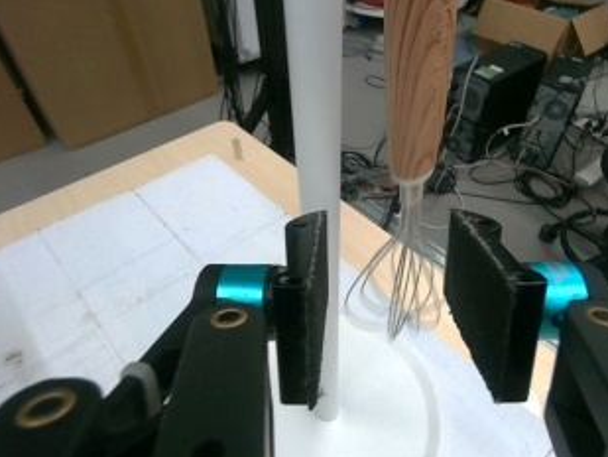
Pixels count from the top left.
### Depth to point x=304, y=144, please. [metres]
0.173

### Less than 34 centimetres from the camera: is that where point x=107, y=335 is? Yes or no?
No

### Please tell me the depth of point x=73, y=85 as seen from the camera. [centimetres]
167.0

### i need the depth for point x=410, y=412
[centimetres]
37.9

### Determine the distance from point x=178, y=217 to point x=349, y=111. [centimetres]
154.8

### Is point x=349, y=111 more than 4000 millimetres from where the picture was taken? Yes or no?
No

